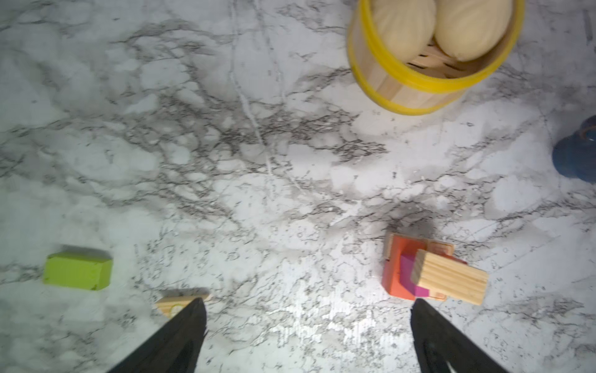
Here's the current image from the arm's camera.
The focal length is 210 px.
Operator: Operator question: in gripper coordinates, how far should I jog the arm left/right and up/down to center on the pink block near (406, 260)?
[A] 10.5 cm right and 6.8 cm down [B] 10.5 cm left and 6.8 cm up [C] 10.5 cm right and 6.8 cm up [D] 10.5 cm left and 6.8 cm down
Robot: A
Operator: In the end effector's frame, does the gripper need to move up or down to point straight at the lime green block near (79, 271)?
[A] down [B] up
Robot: A
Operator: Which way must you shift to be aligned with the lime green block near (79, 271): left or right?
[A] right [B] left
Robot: B
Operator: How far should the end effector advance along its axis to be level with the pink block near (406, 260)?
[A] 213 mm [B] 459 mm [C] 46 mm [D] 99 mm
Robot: D
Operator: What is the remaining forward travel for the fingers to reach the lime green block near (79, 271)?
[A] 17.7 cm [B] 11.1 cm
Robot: B
